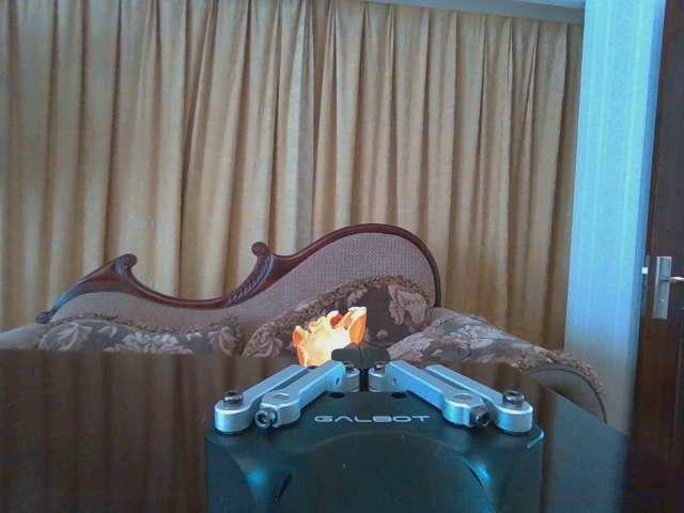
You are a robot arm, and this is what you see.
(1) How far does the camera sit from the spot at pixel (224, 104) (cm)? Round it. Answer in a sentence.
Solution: From the viewpoint of this photo, the spot at pixel (224, 104) is 230 cm away.
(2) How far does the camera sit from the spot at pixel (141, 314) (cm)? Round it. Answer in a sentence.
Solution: From the viewpoint of this photo, the spot at pixel (141, 314) is 168 cm away.
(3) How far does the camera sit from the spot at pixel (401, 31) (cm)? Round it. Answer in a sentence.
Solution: From the viewpoint of this photo, the spot at pixel (401, 31) is 240 cm away.
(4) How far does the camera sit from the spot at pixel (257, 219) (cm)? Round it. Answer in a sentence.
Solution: From the viewpoint of this photo, the spot at pixel (257, 219) is 232 cm away.
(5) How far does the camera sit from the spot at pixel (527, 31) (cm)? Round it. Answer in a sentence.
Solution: From the viewpoint of this photo, the spot at pixel (527, 31) is 249 cm away.
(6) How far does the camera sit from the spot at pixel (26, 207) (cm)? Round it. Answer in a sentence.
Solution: From the viewpoint of this photo, the spot at pixel (26, 207) is 221 cm away.
